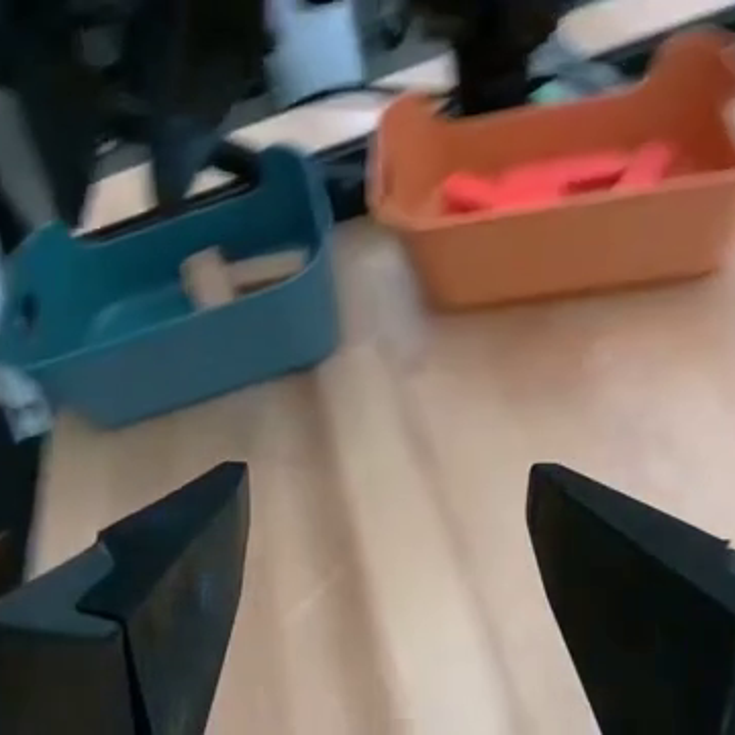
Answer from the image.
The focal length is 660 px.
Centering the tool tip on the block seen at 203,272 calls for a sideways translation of 10 cm left.
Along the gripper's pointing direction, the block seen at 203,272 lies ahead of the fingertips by 36 cm.
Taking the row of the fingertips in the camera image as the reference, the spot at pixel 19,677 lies below it.
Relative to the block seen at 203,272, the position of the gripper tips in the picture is lower.
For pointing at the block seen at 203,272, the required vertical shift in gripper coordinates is down.
